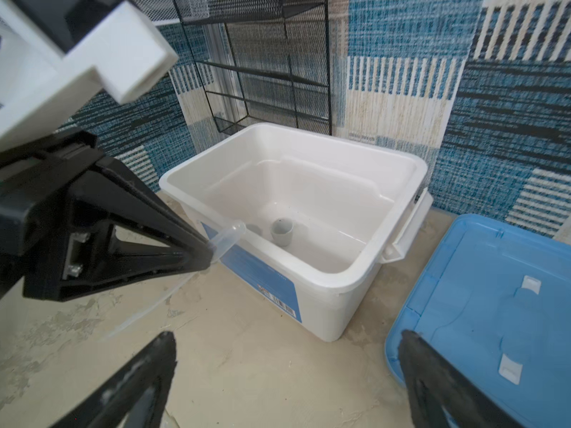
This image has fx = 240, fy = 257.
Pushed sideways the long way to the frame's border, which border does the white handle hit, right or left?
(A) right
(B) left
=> (B) left
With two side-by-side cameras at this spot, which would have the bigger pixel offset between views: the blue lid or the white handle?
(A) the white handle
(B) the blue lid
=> (A) the white handle
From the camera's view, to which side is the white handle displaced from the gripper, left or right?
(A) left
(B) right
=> (B) right
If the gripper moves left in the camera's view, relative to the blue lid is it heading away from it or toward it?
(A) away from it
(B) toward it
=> (A) away from it
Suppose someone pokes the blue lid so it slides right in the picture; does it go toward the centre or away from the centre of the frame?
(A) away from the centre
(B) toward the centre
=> (A) away from the centre
